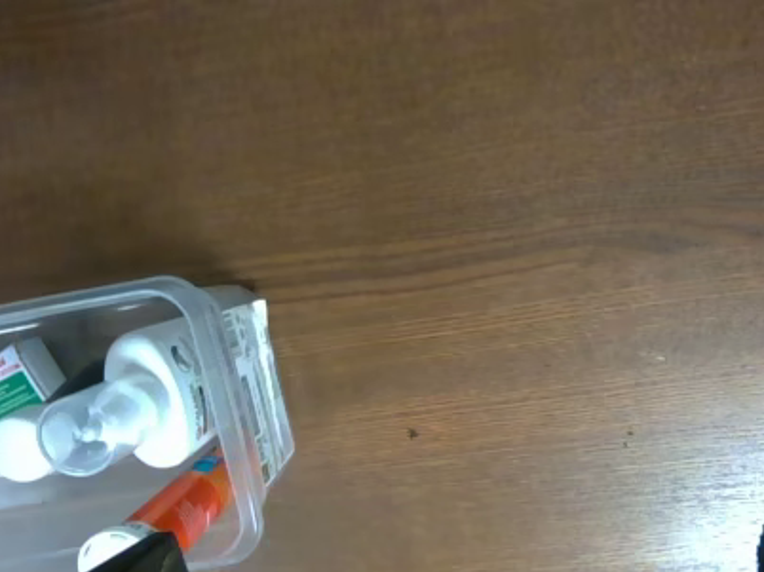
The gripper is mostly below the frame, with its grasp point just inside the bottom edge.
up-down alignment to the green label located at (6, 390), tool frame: 9.2 cm down.
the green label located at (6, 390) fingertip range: 33.7 cm.
